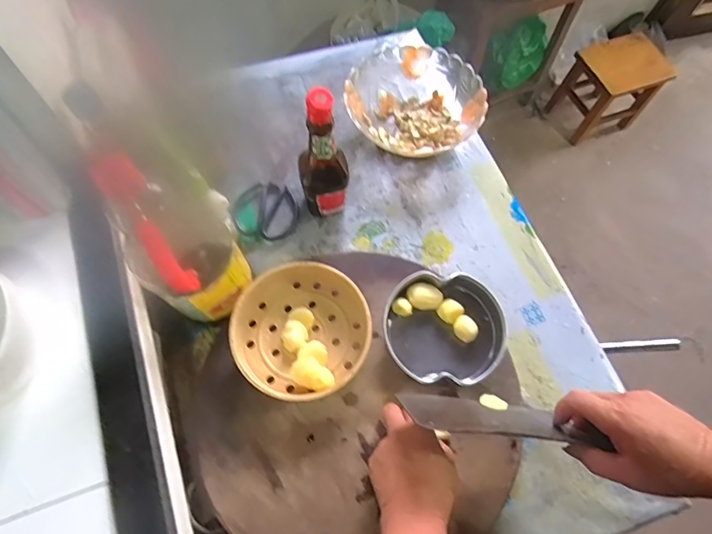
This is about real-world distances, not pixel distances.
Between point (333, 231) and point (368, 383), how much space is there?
244 mm

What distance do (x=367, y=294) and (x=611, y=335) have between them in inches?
50.44

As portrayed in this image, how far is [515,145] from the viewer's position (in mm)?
1883

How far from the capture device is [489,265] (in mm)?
648

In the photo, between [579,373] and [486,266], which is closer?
[579,373]

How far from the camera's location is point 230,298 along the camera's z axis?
544mm

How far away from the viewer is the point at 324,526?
46.7cm

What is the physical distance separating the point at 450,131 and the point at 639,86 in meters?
1.33

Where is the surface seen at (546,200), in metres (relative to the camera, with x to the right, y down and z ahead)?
(0.669, -0.235, 1.542)

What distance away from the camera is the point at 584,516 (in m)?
0.52

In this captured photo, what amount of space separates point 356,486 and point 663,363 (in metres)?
1.42

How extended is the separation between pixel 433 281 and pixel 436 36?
0.91 metres

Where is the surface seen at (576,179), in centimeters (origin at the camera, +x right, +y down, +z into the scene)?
(80.7, -31.9, 160.3)

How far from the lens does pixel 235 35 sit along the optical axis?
1290 mm

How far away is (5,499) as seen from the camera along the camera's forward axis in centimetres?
38.0

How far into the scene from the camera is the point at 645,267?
155.8cm

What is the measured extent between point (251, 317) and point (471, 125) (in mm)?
452

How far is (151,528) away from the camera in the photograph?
1.195 feet

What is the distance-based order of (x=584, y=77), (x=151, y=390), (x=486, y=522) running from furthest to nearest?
(x=584, y=77)
(x=486, y=522)
(x=151, y=390)

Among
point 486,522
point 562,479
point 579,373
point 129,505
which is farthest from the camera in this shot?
point 579,373

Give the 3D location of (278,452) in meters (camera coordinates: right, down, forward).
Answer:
(-0.087, 0.210, 0.494)

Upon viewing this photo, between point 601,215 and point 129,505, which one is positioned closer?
point 129,505

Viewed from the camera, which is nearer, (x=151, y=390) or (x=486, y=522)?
(x=151, y=390)
